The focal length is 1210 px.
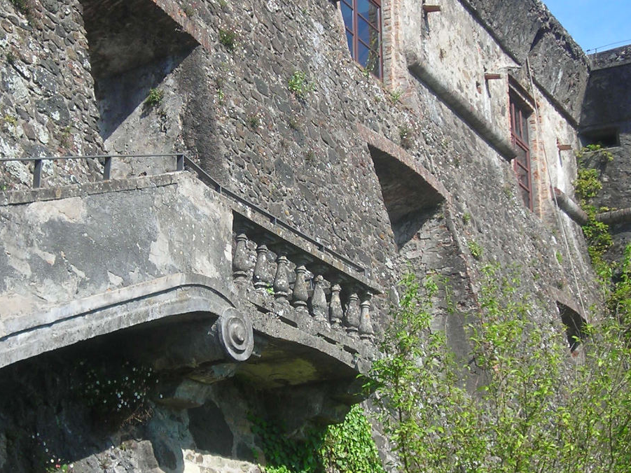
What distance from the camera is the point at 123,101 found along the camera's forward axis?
10.8 m

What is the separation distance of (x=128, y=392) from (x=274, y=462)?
2.00 m

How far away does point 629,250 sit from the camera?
39.7 feet

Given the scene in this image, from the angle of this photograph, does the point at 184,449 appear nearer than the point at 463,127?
Yes

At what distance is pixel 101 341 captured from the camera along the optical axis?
756 cm

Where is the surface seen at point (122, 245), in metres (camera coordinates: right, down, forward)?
(-1.07, 0.05, 6.68)

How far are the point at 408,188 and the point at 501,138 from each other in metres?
3.82

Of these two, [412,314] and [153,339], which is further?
[412,314]

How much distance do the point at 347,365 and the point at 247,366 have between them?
725 mm

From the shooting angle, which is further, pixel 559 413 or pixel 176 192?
pixel 559 413

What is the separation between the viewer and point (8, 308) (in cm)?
583

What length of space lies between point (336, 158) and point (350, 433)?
331 centimetres

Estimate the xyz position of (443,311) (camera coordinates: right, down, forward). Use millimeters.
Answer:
(1549, 910, 14661)

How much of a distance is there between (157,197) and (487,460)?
4.49 meters

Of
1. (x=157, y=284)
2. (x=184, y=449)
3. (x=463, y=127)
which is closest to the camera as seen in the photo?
(x=157, y=284)

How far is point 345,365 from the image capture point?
882 centimetres

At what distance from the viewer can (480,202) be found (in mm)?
16525

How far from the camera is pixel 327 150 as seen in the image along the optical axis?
1223cm

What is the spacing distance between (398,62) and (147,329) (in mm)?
8689

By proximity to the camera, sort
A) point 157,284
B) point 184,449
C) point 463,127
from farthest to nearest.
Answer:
point 463,127 > point 184,449 > point 157,284

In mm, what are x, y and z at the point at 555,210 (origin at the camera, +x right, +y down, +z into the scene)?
(3867, -424, 19616)

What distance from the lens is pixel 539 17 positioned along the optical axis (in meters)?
20.1

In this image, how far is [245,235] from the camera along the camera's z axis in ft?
25.9
